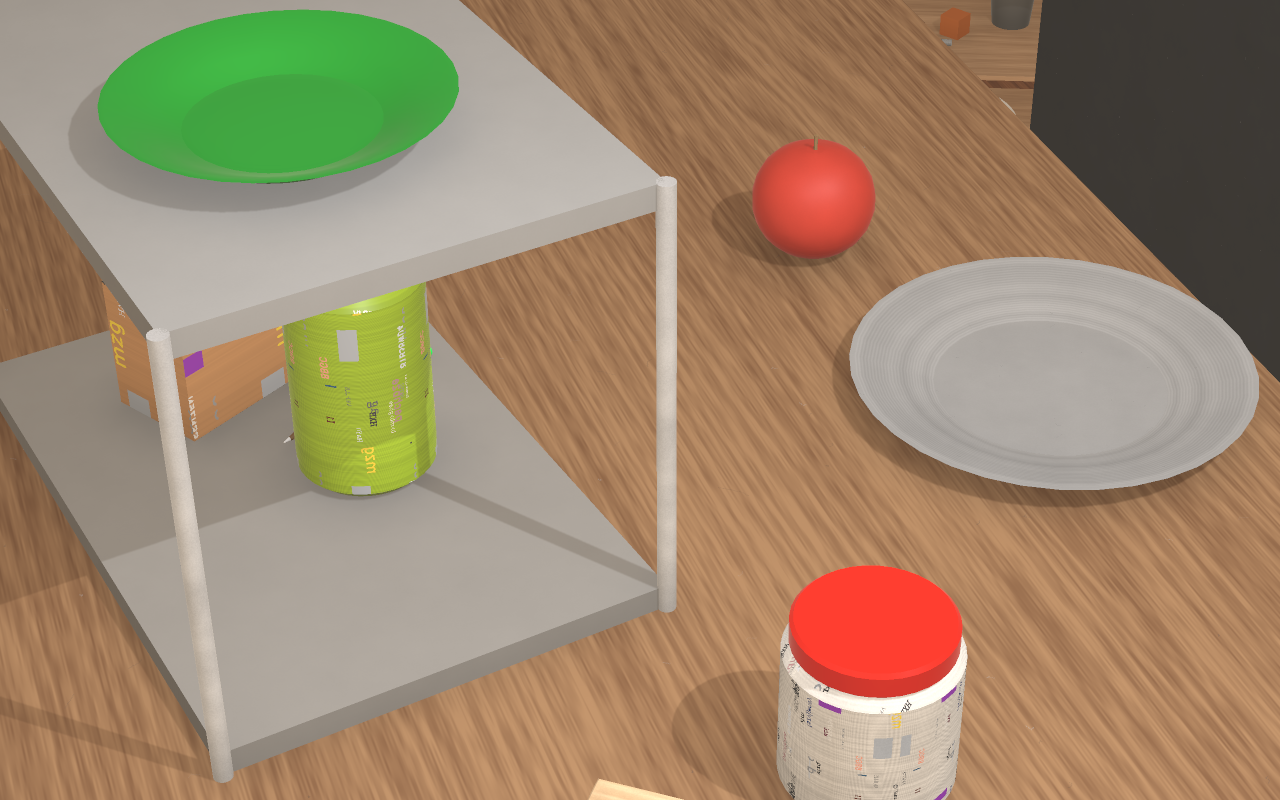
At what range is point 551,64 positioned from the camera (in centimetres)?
180.8

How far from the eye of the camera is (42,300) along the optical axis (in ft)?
5.10

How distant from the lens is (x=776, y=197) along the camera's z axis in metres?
1.55

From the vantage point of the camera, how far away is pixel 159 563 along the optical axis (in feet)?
4.32

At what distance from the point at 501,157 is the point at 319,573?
27.2 centimetres

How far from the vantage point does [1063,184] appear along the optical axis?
65.43 inches

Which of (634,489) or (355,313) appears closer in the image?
(355,313)

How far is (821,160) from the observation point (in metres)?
1.55

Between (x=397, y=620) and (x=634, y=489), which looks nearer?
(x=397, y=620)

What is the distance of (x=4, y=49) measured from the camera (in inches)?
49.89

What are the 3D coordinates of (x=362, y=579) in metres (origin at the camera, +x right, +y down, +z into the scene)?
(-0.149, 0.096, 1.305)

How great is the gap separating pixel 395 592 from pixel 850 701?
28.7 cm

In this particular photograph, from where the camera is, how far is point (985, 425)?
4.697 feet

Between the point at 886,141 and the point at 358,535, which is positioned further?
the point at 886,141

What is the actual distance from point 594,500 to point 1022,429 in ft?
0.84

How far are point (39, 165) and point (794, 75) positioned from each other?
29.55 inches

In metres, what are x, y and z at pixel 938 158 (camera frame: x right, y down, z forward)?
(0.207, -0.168, 1.692)

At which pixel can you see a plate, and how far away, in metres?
(1054, 373), 1.474 metres
